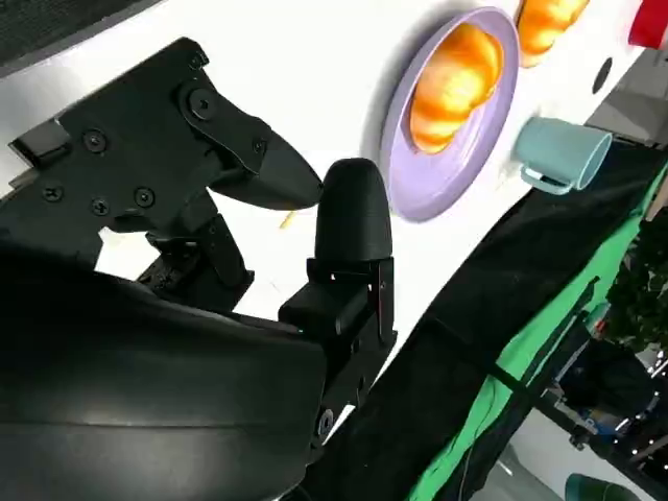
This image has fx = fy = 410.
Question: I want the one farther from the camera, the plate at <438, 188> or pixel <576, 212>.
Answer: The more distant is pixel <576, 212>.

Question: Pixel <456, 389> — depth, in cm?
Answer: The camera is 76.0 centimeters from pixel <456, 389>.

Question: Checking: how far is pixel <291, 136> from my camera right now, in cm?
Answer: Somewhere near 27.2 centimeters.

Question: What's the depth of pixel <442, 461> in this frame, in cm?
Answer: The camera is 71.7 centimeters from pixel <442, 461>.

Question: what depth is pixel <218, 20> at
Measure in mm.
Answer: The camera is 204 millimeters from pixel <218, 20>.

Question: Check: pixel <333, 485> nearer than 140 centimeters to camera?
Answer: yes

